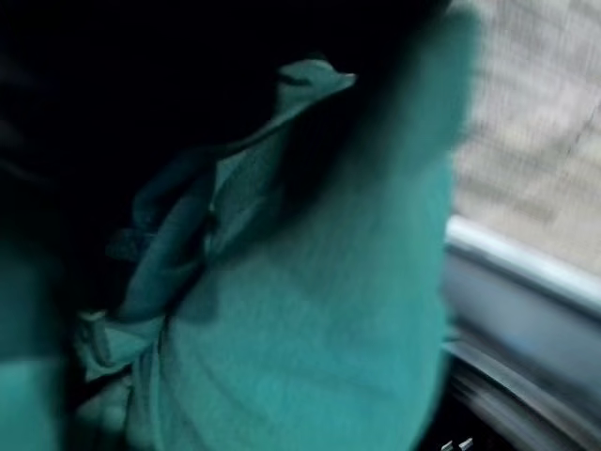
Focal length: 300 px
How far does the spot at (596,294) lie from the point of view of this shot?

16.7 centimetres

Could you work out the distance between the spot at (39,314) and the spot at (596,294)?

25.4 centimetres

How far away from the viewer does the spot at (462,69) sit?

5.2 centimetres

What's the camera depth reading for the spot at (37,369)?

7.3 centimetres

At what distance from the camera does the spot at (40,264) appear?

6.8 centimetres

